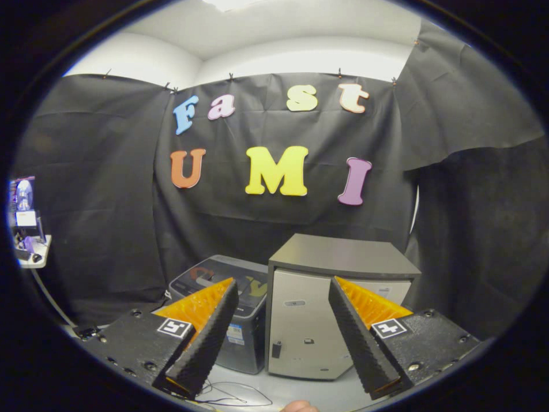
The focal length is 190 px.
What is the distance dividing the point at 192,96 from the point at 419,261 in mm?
2062

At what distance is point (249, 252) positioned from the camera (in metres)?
1.13

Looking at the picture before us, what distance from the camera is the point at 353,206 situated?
95.2cm

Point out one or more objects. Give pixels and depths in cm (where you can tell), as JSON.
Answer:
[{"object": "thin wire", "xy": [228, 396]}, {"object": "dark grey bin", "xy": [247, 348]}, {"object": "white ceiling", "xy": [281, 33]}, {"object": "washing machine", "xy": [316, 309], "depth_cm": 40.0}, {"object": "small white shelf", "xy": [33, 257]}, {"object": "pale desk", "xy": [311, 396]}]

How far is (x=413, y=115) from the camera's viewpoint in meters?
0.66

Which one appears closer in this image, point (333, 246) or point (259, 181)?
point (333, 246)

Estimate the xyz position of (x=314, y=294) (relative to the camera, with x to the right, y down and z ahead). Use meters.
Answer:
(0.095, 0.250, 0.401)

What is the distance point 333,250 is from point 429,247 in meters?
0.59

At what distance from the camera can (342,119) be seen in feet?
3.00

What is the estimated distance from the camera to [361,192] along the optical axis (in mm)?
933

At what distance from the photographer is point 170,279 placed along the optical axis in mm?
1270

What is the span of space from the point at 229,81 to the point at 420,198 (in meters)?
1.61

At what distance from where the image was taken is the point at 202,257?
47.86 inches

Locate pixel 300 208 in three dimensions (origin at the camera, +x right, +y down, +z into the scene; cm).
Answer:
(14.1, 1.3, 102.2)

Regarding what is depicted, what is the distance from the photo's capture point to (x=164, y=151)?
1.22 metres

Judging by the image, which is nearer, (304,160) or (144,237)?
(304,160)

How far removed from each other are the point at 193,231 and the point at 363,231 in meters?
1.10

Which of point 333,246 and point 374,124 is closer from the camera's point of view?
point 333,246
